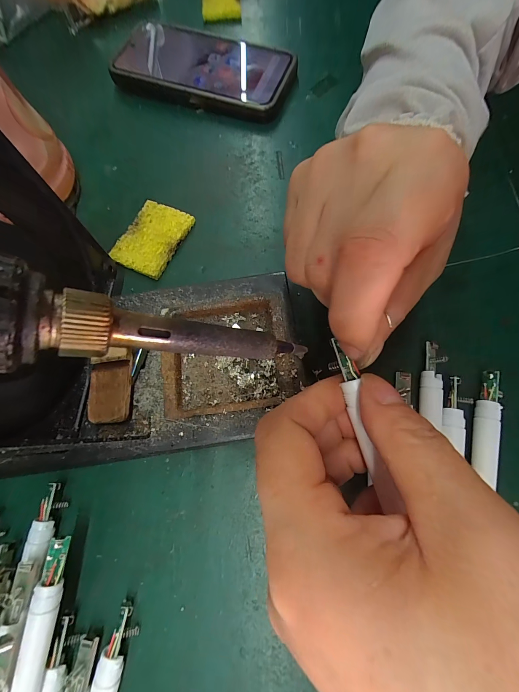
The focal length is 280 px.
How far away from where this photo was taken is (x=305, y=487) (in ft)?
0.253

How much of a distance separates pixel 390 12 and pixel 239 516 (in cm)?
33.9

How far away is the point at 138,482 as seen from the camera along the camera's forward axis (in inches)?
6.44

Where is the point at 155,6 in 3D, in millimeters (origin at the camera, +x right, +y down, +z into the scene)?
(-109, -355, 298)

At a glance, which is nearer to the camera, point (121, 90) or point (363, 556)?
point (363, 556)

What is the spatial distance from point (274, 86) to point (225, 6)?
5.01 inches

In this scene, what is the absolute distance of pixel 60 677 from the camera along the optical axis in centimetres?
13.0

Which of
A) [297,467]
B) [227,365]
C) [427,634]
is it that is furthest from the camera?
[227,365]

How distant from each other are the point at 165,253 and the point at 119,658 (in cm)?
22.1

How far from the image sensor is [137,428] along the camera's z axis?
0.513ft

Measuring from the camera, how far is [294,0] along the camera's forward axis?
299 mm

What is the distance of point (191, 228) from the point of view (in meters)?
0.214

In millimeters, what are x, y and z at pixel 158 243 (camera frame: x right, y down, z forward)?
(-73, -74, 204)

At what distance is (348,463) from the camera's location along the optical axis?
12.2 centimetres

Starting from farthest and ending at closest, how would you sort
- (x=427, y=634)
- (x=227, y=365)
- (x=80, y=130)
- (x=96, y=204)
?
(x=80, y=130) → (x=96, y=204) → (x=227, y=365) → (x=427, y=634)

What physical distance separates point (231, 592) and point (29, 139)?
29.5 cm

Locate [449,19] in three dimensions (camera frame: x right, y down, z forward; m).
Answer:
(0.112, -0.192, 0.167)

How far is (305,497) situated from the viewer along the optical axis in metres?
0.075

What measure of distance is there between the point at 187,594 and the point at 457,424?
0.547 feet

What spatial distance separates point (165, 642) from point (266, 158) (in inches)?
12.28

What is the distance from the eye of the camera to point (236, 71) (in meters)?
0.243

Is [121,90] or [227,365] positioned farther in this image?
[121,90]

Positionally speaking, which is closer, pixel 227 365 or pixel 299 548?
pixel 299 548
